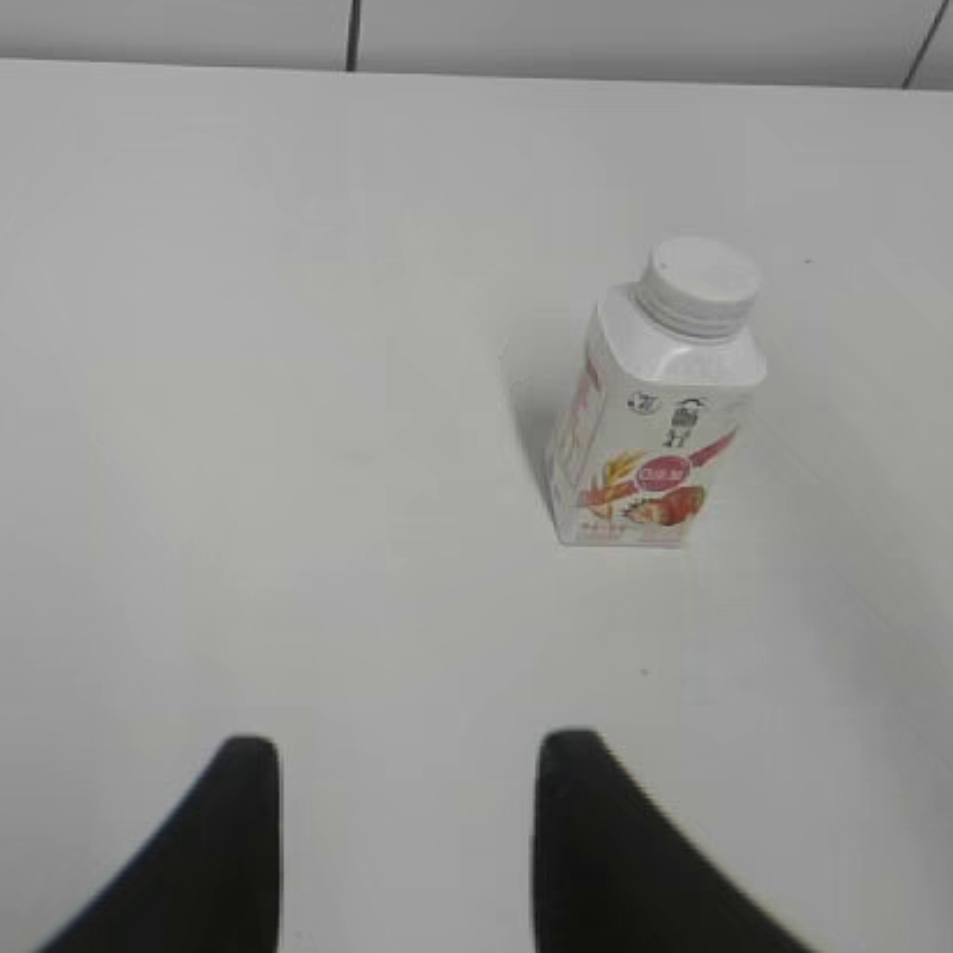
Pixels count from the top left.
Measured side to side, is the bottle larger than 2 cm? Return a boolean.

true

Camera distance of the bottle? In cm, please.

34.7 cm from the camera.

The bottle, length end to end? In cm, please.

Approximately 10.6 cm.

